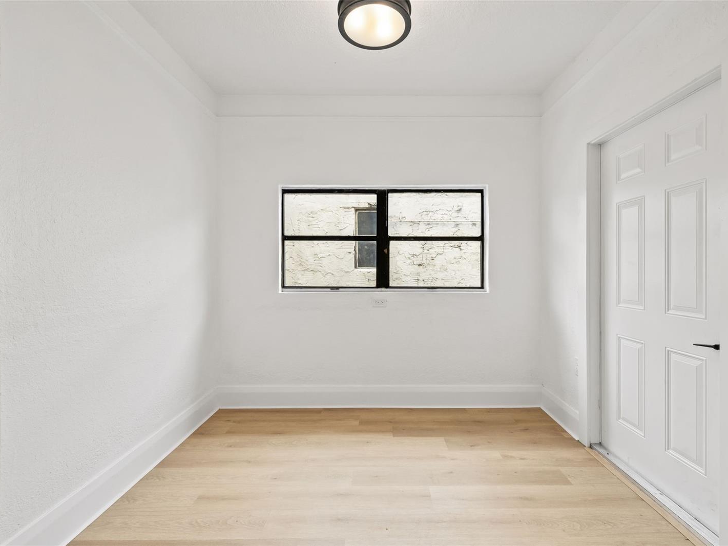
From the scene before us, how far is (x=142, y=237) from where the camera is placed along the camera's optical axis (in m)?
2.50

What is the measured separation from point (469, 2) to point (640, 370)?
2354 mm

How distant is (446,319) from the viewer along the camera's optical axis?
360 centimetres

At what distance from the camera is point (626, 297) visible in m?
2.43

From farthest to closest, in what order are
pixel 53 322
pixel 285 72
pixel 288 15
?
1. pixel 285 72
2. pixel 288 15
3. pixel 53 322

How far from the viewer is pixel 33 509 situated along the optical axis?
1.74 meters

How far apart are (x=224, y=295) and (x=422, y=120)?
92.9 inches

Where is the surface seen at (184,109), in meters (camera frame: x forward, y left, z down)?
(3.04, 1.32, -1.21)

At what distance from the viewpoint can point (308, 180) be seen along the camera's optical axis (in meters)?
3.62

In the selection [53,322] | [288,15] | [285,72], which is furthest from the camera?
[285,72]

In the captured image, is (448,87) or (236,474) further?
(448,87)

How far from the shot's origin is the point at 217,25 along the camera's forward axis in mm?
2566

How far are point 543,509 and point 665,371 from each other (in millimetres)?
983

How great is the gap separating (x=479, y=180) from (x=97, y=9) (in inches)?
112

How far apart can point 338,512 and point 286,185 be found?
8.57ft

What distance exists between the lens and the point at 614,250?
8.32ft

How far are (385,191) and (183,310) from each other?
195 centimetres

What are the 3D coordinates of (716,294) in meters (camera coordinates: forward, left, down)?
(1.75, -1.59, 0.10)

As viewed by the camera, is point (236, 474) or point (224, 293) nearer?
point (236, 474)

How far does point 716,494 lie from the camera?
1.76m

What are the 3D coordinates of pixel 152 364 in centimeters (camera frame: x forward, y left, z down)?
(260, 133, 58)

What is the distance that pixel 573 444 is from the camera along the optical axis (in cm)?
277
